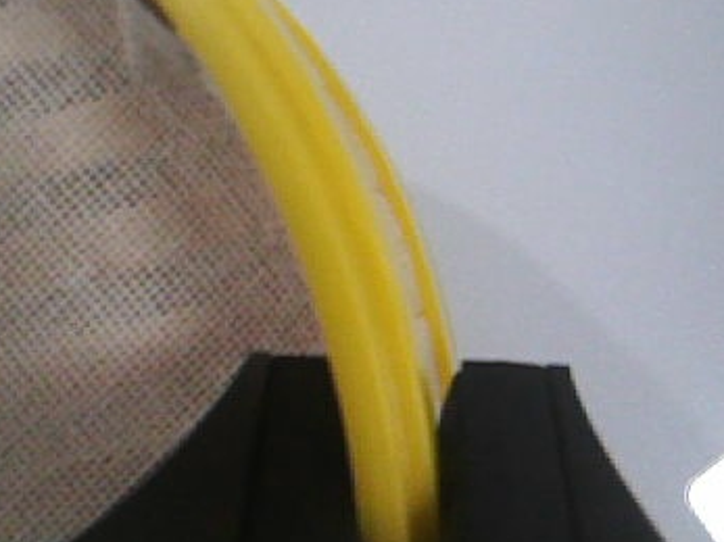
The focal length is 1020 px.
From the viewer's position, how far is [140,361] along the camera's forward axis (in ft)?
0.468

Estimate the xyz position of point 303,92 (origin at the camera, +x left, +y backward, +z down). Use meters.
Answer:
(0.006, -0.098, -0.017)

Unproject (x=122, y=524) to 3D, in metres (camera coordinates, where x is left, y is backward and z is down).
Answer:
(0.019, -0.083, 0.020)

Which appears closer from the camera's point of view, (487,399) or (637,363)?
(487,399)

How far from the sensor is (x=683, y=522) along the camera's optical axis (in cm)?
25.6

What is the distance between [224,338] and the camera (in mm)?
141

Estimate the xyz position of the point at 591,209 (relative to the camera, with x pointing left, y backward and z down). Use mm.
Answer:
(-60, -266, -16)

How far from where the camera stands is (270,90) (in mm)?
96

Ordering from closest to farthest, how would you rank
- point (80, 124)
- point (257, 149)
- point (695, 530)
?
1. point (257, 149)
2. point (80, 124)
3. point (695, 530)

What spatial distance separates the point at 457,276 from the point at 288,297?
5.11 inches

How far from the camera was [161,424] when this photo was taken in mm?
143

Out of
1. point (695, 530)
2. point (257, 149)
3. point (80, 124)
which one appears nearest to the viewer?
point (257, 149)

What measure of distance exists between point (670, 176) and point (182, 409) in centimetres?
16.9

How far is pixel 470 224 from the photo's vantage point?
0.266 meters

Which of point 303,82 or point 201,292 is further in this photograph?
point 201,292

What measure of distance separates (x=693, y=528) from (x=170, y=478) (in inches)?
7.83

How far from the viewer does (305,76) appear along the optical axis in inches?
3.91

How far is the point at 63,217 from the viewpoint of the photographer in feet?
0.465

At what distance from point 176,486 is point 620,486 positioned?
39 mm

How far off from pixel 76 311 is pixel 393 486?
68mm

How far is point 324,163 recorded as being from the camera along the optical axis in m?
0.096

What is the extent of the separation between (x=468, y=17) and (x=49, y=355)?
16.7cm

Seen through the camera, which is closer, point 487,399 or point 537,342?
point 487,399
